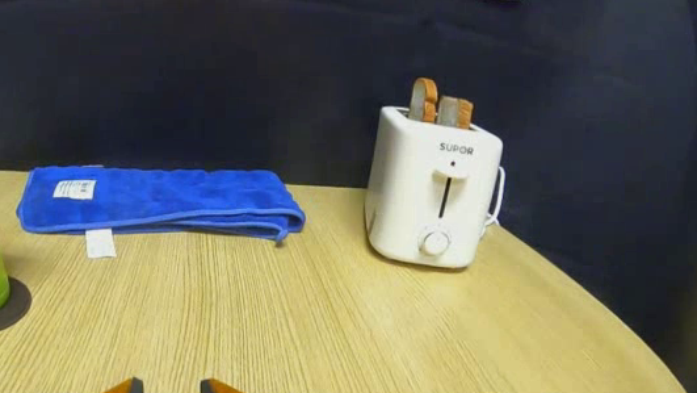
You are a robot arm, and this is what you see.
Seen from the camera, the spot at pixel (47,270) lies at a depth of 29 cm.
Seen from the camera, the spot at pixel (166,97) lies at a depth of 53 cm.
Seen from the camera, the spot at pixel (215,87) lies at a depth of 54 cm.
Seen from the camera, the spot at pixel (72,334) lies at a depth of 22 cm.
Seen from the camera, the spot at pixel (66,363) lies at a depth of 20 cm.
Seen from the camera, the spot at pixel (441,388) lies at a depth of 26 cm.
